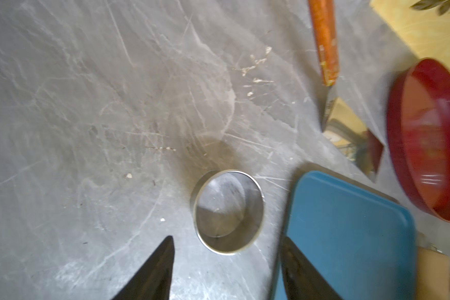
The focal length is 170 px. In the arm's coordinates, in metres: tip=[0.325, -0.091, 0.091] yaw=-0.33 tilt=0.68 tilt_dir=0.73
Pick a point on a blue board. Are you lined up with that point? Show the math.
Blue board: at (352, 230)
Where the gripper would land if lowered straight down: (193, 210)
Offset right in the image: about 0.232 m
Offset up in the image: about -0.044 m
Image right, in the arm's axes = (cos(yaw), sin(yaw)) = (cos(-0.33), sin(-0.33)) = (0.946, -0.324)
Image up, in the arm's axes = (-sin(yaw), cos(yaw)) = (0.324, 0.946)
Move = offset right * image right + offset up * image up = 0.232 * (0.946, -0.324) + (-0.044) * (0.324, 0.946) = (0.205, -0.117) m
Goal = tip + move = (0.325, -0.091) + (0.205, -0.117) = (0.530, -0.208) m
Length of the move = sqrt(0.205^2 + (-0.117)^2) = 0.236 m
Lined up (within 0.02 m)? 0.236 >= 0.02, so no
